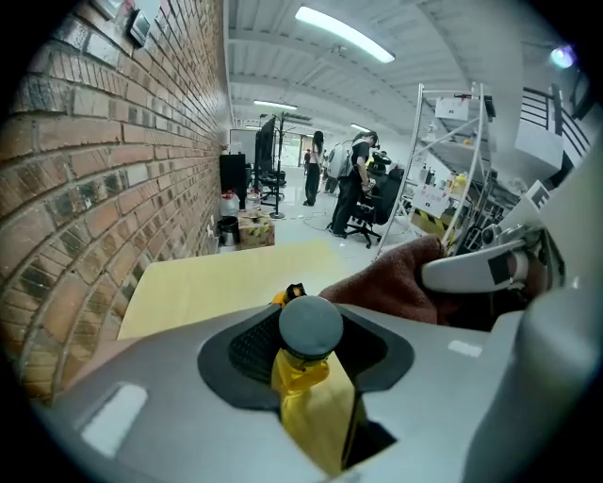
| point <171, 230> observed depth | 489 millimetres |
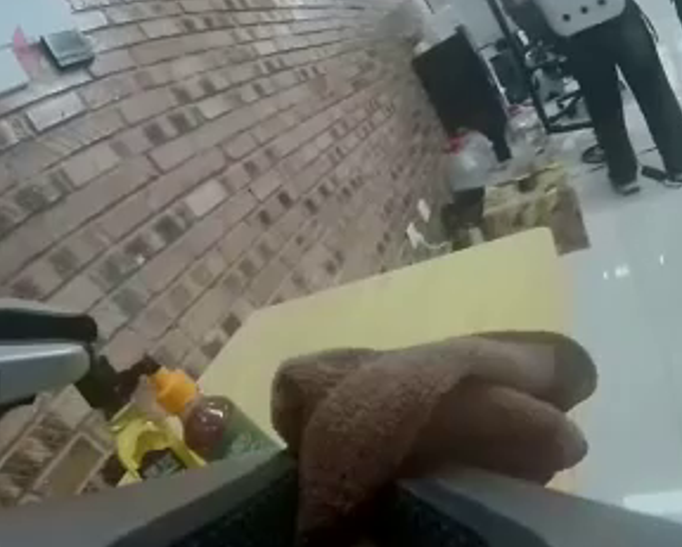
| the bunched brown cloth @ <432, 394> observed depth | 85 millimetres |
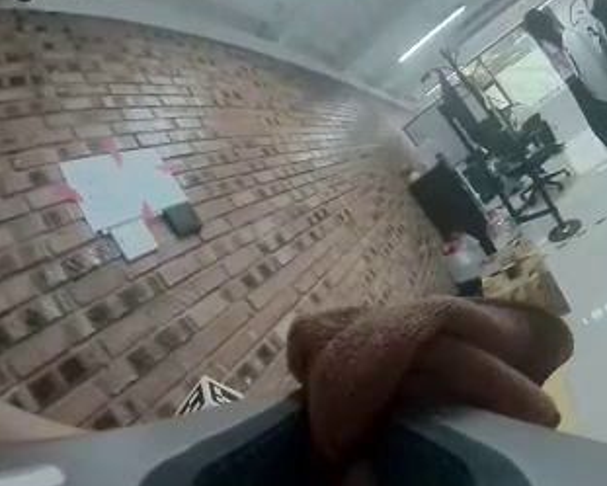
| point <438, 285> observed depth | 1783 millimetres |
